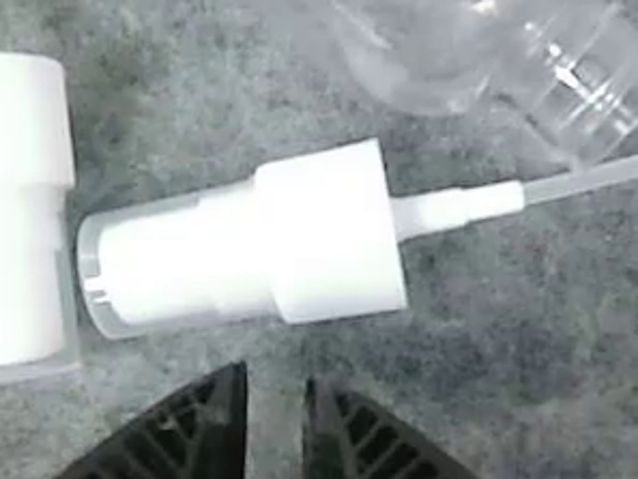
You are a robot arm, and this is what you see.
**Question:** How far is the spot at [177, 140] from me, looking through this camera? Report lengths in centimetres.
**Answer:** Around 14.1 centimetres.

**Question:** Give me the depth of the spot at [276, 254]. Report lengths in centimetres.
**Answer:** Around 12.2 centimetres.

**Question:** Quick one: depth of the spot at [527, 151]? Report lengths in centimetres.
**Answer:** Around 14.0 centimetres.

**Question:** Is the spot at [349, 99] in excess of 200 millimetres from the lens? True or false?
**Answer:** False.

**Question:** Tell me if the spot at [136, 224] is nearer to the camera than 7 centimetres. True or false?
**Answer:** False.

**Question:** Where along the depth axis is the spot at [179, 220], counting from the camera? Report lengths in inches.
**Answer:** Around 4.9 inches.

